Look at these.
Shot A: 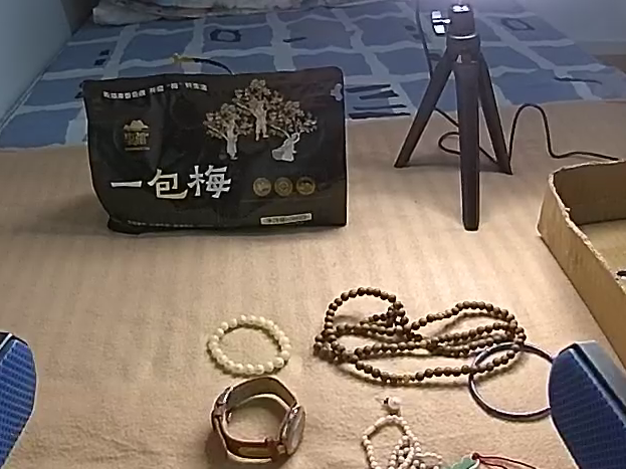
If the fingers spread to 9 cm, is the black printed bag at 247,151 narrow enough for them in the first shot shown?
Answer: No
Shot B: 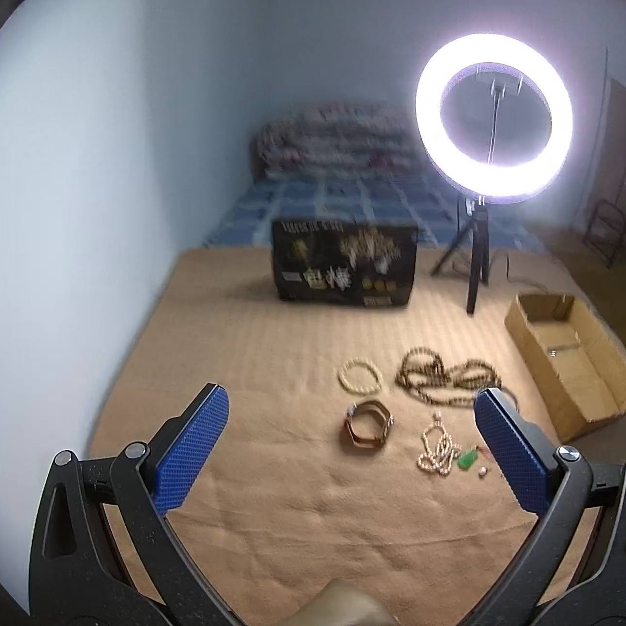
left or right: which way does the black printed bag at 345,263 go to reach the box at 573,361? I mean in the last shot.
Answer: Right
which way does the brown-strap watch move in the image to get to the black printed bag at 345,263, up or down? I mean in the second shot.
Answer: Up
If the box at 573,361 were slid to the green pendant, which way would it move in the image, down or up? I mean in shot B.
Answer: Down
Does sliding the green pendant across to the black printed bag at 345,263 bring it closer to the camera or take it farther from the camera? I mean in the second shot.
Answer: Farther
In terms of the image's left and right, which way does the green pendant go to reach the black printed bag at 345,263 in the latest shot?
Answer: Left
